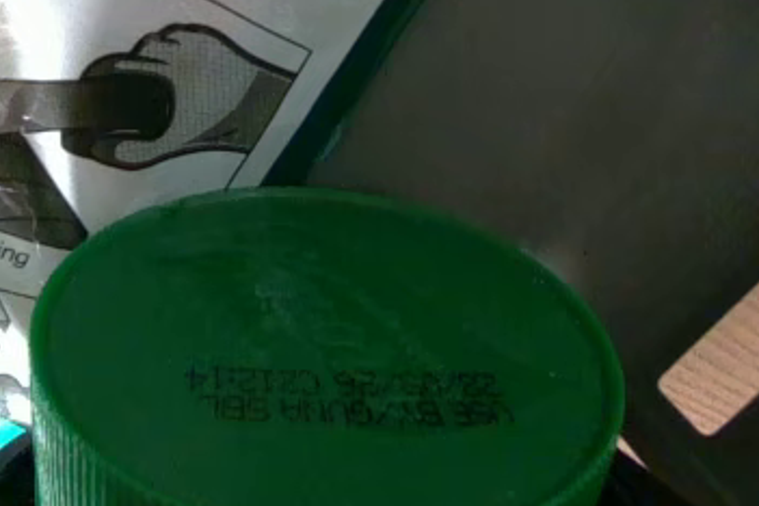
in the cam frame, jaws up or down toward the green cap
up

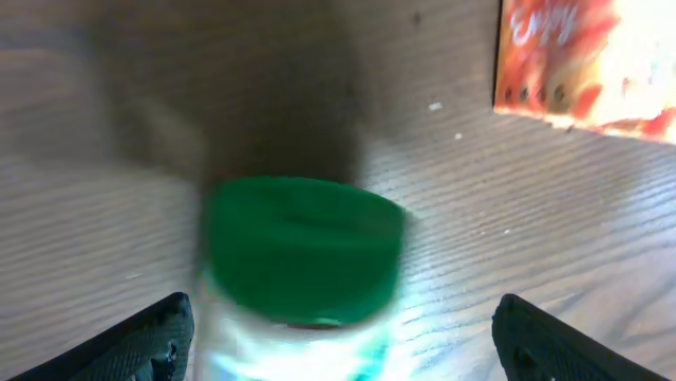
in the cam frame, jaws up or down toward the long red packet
up

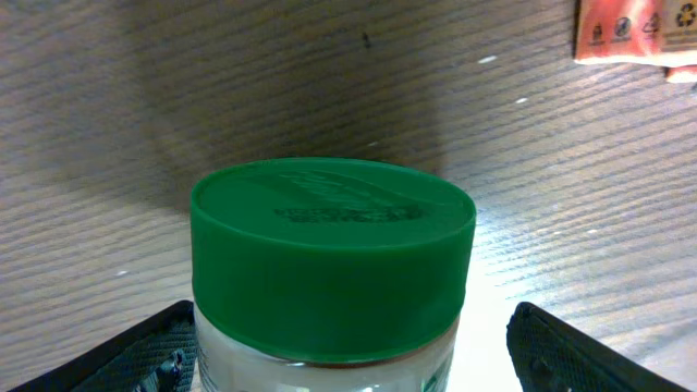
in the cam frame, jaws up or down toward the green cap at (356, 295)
up

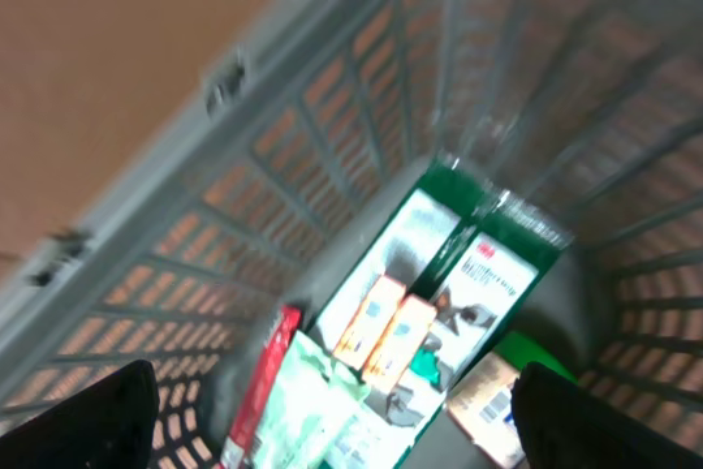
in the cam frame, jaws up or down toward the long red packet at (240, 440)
down

